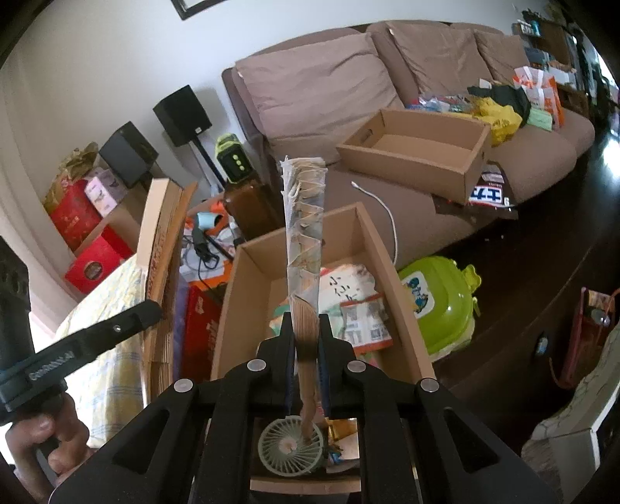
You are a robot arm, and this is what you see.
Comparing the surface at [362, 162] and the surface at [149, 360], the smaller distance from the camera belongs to the surface at [149, 360].
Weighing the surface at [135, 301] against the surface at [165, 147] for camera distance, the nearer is the surface at [135, 301].
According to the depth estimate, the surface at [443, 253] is 51cm from the camera.
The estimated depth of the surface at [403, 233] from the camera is 46cm.
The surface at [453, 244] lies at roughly 51cm from the camera.
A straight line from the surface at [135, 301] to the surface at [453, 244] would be 67cm long.
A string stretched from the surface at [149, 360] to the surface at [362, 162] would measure 60cm.
